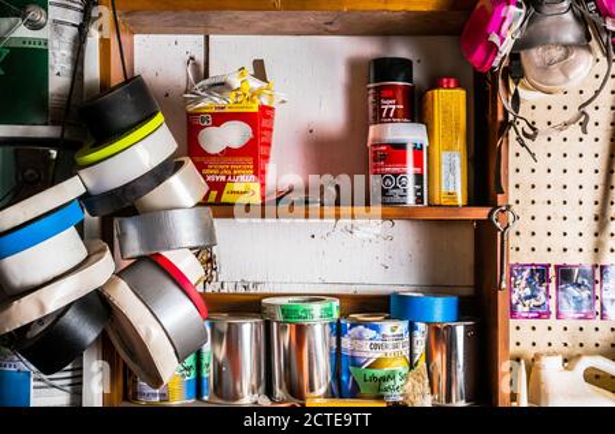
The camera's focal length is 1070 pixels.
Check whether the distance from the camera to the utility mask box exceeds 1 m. yes
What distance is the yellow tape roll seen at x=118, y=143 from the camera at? That's 1.33 m.
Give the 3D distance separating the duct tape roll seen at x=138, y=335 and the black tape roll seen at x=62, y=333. 0.09 m or so.
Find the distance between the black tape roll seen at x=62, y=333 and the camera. About 1.33 m.
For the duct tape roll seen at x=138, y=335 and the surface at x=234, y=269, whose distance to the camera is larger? The surface at x=234, y=269 is the farther one.
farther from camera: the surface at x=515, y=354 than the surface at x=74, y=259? yes
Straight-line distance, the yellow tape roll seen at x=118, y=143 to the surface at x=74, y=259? The distance is about 0.15 m.
